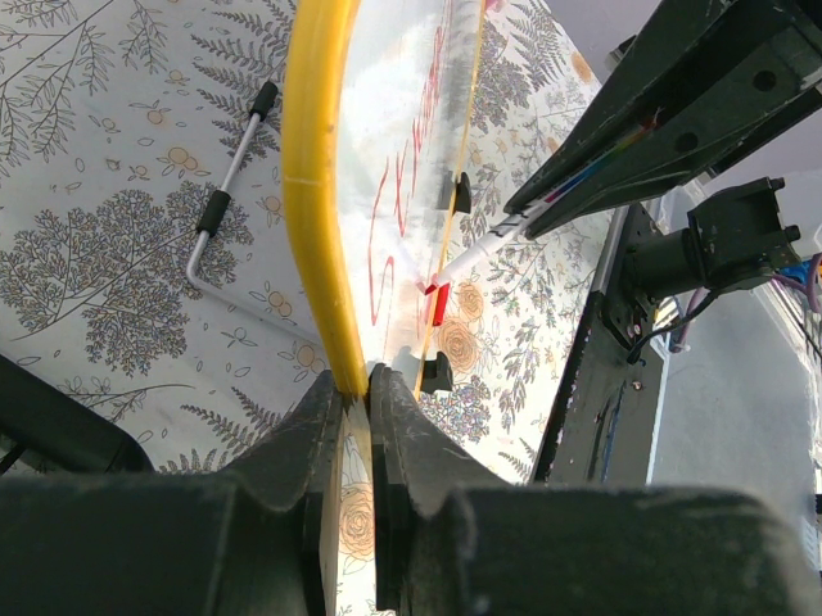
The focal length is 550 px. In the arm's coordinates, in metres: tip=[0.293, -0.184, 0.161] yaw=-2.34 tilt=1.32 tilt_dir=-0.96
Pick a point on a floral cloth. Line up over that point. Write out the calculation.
Floral cloth: pixel (37, 122)
Spot straight below the gripper: (181, 449)
Offset right in the image ≈ -0.091 m
Offset up in the image ≈ 0.146 m
Image right, in the arm's axes = (cos(yaw), sin(yaw)) = (cos(-2.34), sin(-2.34)) = (-0.696, -0.718)
Image up, in the arm's axes = (-sin(yaw), cos(yaw)) = (0.718, -0.696)
Move = offset right × image right + offset up × image up = -0.091 × (-0.696, -0.718) + 0.146 × (0.718, -0.696) = (0.168, -0.036) m
Goal = tip + move = (0.293, -0.184) + (0.168, -0.036) = (0.461, -0.220) m
Distance to move = √(0.168² + (-0.036)²) = 0.172 m
Lined up already (within 0.02 m)? 0.172 ≥ 0.02, so no
